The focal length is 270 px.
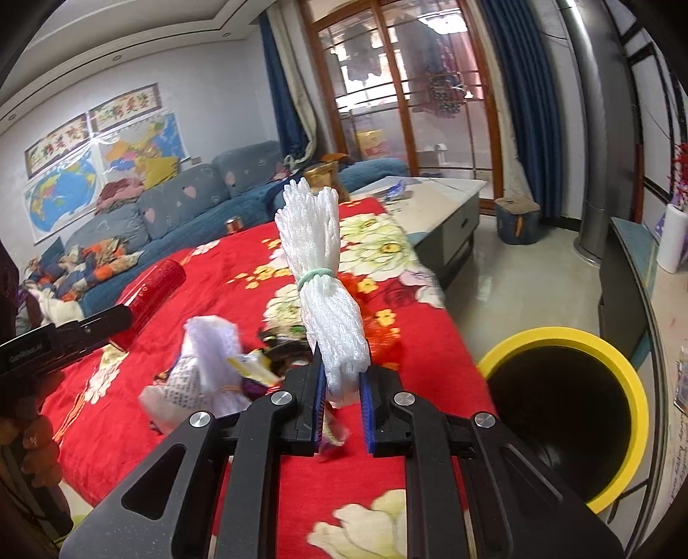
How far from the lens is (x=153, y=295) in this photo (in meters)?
0.17

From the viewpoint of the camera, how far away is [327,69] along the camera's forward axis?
2.15 m

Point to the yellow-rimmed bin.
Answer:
(602, 348)

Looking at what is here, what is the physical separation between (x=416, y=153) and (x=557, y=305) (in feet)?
6.08

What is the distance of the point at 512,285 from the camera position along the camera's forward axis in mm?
1137

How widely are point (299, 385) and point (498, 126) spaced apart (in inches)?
88.14

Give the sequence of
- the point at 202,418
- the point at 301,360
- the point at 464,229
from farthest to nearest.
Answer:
1. the point at 464,229
2. the point at 301,360
3. the point at 202,418

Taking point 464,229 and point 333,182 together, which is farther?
point 464,229

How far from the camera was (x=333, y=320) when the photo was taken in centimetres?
11.0

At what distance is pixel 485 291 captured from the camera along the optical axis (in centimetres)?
115.7

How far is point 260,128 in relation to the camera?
294.0 centimetres

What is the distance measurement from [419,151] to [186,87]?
2792 mm

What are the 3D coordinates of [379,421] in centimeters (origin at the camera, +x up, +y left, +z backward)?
(-4.1, -1.1, -7.0)

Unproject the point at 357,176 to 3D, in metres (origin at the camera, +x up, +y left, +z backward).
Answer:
(0.763, -0.112, -1.799)

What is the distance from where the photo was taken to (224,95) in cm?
245.8

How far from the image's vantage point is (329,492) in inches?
5.77

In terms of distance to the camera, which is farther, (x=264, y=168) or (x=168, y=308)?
(x=264, y=168)

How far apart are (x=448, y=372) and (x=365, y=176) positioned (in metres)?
1.81
